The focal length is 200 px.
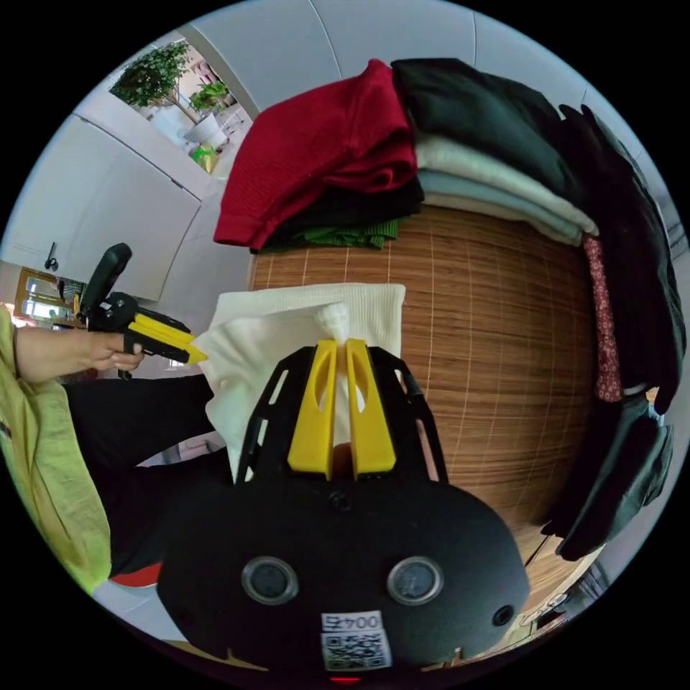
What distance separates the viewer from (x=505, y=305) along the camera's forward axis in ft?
0.937

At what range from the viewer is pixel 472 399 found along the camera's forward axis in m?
0.293

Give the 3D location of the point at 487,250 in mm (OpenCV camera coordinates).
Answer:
(259, -187, 291)

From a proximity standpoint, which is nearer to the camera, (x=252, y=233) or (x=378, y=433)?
(x=378, y=433)

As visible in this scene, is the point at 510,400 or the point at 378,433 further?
the point at 510,400

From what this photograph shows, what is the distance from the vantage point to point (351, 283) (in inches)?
12.70

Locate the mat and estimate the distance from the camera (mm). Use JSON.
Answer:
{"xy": [489, 345], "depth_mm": 291}

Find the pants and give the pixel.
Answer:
(287, 338)

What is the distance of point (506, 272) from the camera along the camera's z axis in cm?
28.4

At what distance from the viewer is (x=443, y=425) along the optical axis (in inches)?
11.99

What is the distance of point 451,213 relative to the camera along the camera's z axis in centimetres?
30.4

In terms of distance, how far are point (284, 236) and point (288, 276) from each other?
0.243 feet

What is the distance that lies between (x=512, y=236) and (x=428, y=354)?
0.997ft

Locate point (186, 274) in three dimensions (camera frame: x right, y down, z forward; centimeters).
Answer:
(-131.8, -63.2, 125.7)

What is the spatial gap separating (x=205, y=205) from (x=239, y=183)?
1.804 meters

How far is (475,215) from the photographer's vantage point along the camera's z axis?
293 mm

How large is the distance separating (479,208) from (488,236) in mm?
55

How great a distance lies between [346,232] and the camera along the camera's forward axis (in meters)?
0.310
